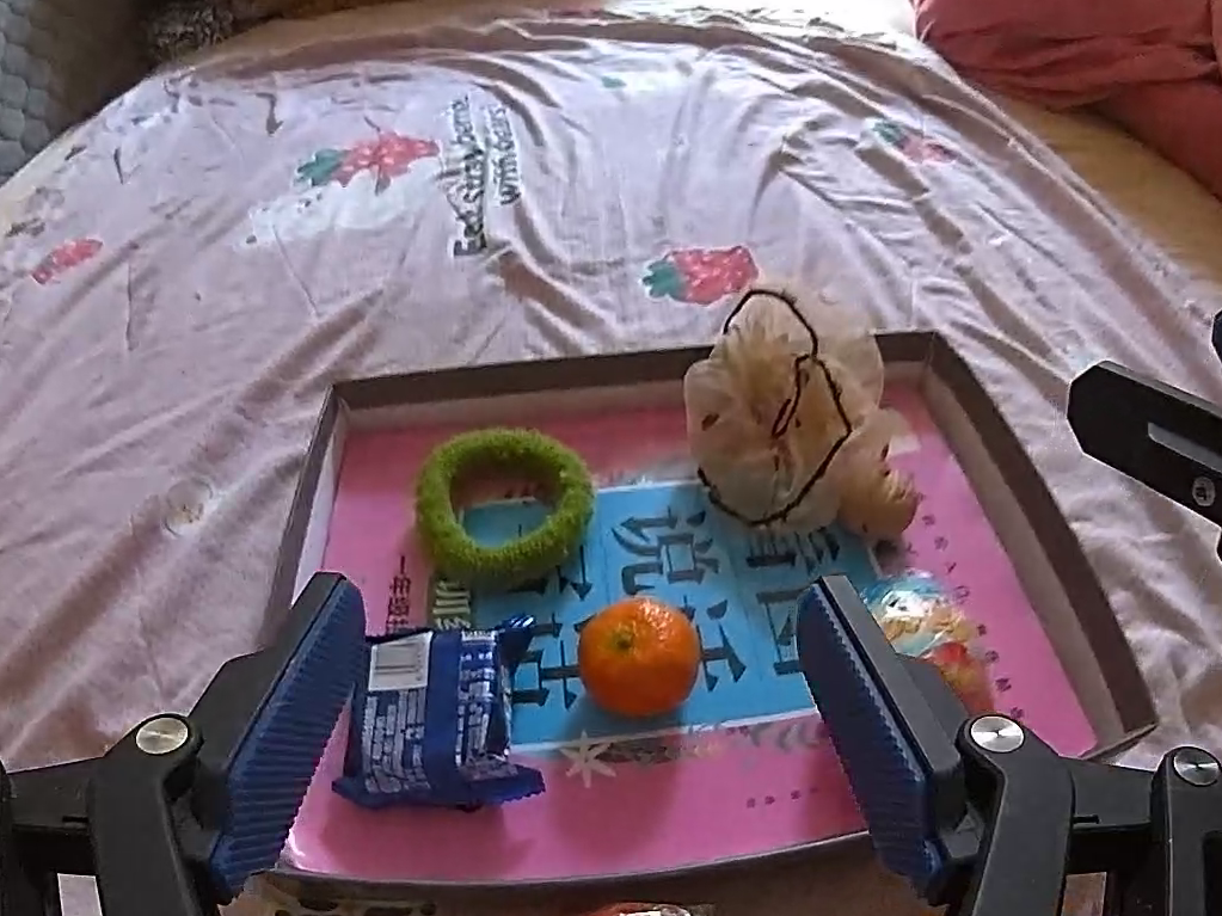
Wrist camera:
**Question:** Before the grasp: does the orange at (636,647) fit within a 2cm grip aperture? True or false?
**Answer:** false

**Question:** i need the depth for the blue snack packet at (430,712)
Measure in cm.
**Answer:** ~21cm

